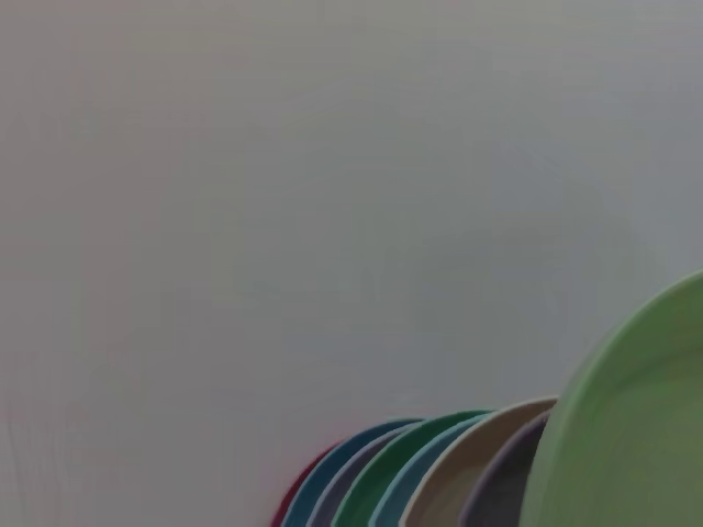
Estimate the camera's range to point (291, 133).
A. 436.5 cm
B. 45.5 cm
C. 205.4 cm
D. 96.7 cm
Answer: B
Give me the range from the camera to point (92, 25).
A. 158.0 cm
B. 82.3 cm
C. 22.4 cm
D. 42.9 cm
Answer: D
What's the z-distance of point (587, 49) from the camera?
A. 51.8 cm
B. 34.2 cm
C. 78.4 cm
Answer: A
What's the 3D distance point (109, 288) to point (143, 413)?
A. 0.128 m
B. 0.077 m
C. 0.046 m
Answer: B
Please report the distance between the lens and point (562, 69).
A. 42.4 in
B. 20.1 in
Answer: B
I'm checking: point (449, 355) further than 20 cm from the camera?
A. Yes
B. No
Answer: A
